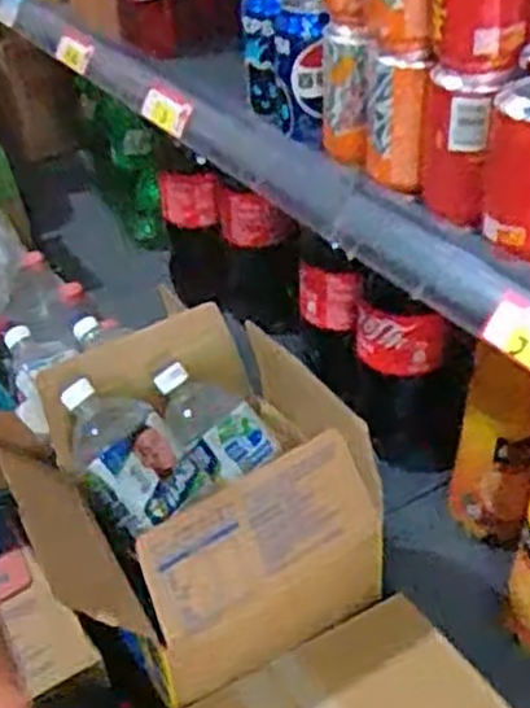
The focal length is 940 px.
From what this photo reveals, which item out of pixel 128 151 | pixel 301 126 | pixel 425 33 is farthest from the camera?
pixel 128 151

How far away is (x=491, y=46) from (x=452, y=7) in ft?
0.119

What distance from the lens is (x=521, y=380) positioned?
0.936 meters

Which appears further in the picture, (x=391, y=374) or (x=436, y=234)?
(x=391, y=374)

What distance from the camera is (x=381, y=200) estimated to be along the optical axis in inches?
31.97

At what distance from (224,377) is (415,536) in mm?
343

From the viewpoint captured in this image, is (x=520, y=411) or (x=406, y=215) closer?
(x=406, y=215)

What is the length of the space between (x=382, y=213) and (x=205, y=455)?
0.860 ft

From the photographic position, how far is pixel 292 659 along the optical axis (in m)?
0.801

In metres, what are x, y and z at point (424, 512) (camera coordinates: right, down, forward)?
(0.189, 0.189, 1.114)

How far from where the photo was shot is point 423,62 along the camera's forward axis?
2.374 ft

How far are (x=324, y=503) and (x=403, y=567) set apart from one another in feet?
1.139

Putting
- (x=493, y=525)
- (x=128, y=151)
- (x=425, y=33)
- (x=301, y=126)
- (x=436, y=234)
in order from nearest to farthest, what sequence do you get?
(x=425, y=33)
(x=436, y=234)
(x=301, y=126)
(x=493, y=525)
(x=128, y=151)

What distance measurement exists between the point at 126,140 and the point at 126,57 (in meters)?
0.471

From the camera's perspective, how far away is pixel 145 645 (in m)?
0.738

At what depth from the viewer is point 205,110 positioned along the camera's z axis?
3.377 feet

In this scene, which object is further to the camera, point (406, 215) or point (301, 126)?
point (301, 126)

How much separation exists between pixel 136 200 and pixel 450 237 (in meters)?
1.016

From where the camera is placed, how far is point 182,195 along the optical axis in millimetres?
1385

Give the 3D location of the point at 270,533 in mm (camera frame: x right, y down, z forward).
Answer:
(5, 145, 747)

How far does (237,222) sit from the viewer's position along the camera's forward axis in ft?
4.430

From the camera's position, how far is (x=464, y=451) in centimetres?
102.5

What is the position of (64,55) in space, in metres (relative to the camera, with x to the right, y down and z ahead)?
(-0.259, -0.378, 1.246)
